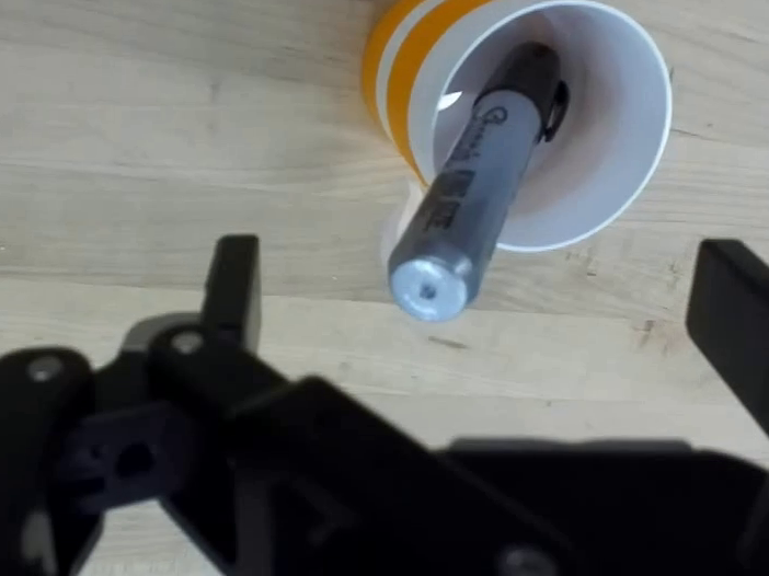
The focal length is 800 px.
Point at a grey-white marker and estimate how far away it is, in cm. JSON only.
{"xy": [472, 183], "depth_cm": 19.3}
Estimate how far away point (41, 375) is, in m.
0.104
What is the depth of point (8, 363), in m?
0.106
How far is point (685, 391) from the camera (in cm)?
37.7
